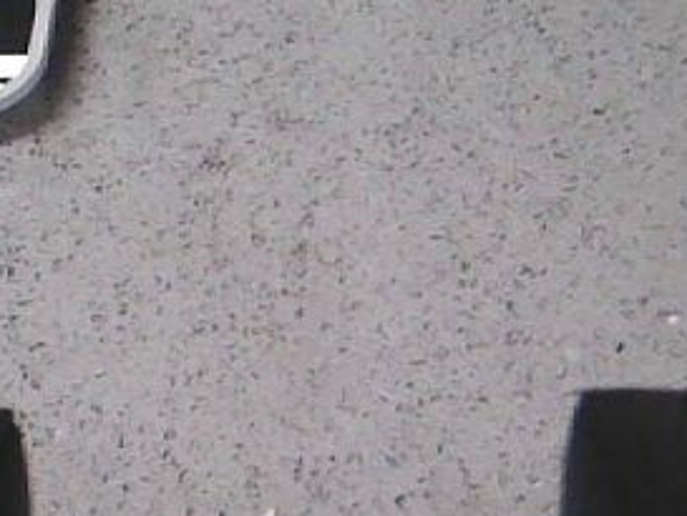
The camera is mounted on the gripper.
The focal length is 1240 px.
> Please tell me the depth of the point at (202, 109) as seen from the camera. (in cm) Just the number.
33.9
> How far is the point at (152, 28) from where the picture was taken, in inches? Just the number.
13.9
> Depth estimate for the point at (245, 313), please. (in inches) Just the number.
12.2
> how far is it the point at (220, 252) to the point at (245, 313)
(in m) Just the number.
0.019
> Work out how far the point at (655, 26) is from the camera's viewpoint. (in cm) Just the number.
35.2
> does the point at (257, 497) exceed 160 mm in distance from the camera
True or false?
true
